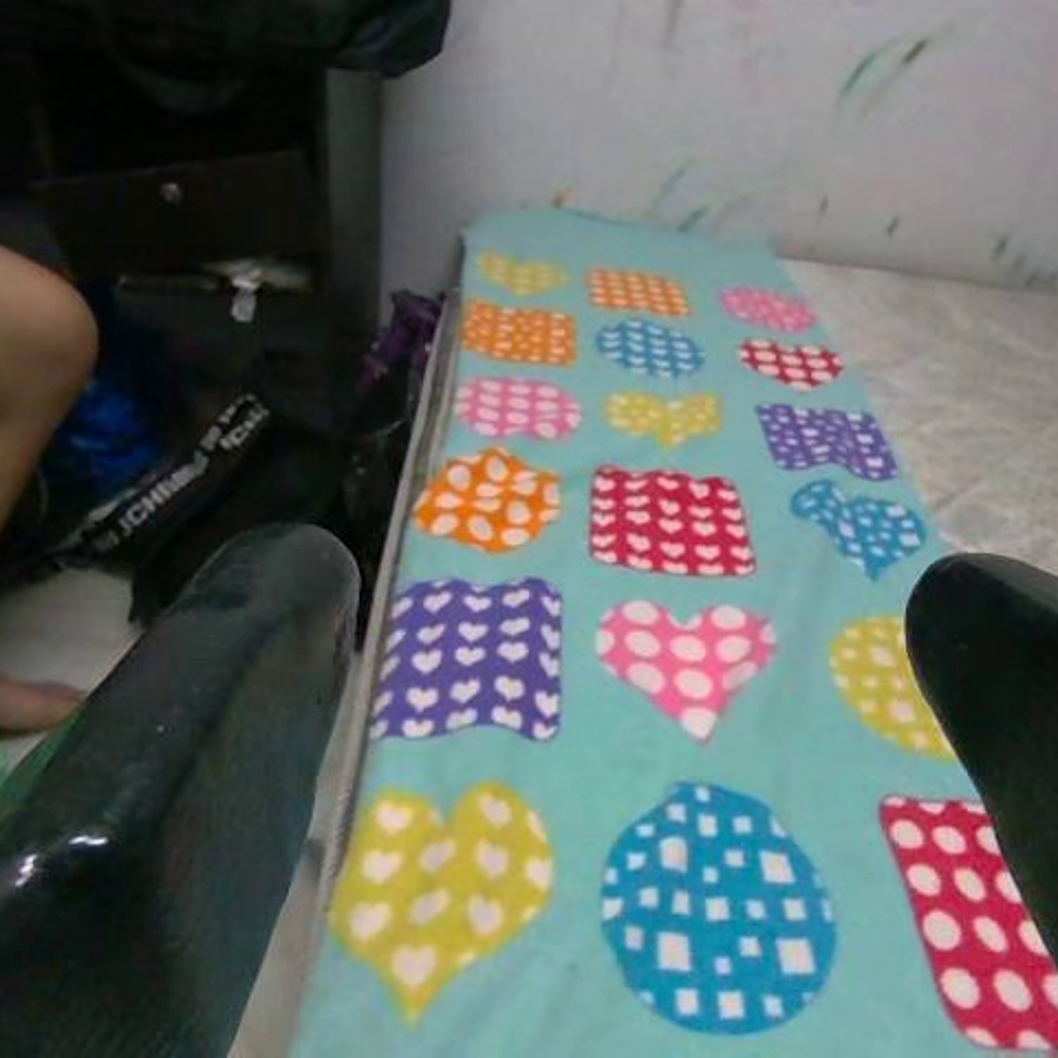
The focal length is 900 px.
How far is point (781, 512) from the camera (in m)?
0.802
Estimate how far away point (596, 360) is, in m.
0.995
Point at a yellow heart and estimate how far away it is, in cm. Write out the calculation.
Pixel: (435, 893)
Edge pixels: (350, 948), (522, 800)
Size in pixels = sqrt((522 - 350)^2 + (948 - 800)^2) = 227 px
Physical size: about 11.7 cm
Distance from the camera = focal length * physical size / size in pixels = 900 * 11.7 / 227 = 46.4 cm
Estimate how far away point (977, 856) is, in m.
0.527
